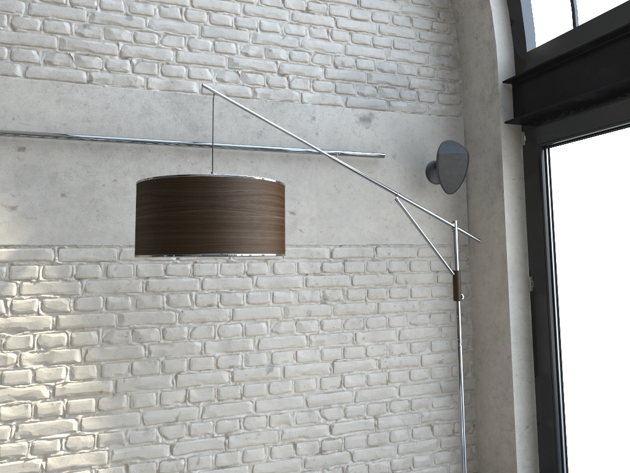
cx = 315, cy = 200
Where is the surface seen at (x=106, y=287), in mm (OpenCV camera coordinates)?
(-993, 412, 2589)

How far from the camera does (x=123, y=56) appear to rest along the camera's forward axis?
8.95ft

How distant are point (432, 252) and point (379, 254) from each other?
1.14 feet

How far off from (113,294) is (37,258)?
0.38m

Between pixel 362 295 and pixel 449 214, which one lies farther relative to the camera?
pixel 449 214

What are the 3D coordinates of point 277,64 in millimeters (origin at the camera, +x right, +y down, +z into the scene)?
(-208, -753, 3000)

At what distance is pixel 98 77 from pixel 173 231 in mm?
1269

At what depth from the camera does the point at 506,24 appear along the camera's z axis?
3.14 m

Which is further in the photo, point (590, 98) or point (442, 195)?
point (442, 195)

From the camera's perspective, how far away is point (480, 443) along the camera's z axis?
3.15m

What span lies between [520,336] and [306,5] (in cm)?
219

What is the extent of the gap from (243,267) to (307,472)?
111 centimetres

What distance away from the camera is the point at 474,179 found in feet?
10.7

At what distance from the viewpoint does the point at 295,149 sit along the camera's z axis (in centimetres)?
292

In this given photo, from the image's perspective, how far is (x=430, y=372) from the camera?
3132 mm

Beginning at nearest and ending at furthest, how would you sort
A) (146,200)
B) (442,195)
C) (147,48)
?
(146,200)
(147,48)
(442,195)

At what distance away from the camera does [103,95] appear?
2671 mm

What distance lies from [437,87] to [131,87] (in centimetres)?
178

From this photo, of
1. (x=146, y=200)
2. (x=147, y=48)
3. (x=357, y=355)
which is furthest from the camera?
(x=357, y=355)

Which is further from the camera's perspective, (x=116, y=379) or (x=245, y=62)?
(x=245, y=62)

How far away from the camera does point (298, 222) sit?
116 inches

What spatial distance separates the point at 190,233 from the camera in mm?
1791

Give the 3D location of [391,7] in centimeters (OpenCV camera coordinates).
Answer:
(46, -117, 329)
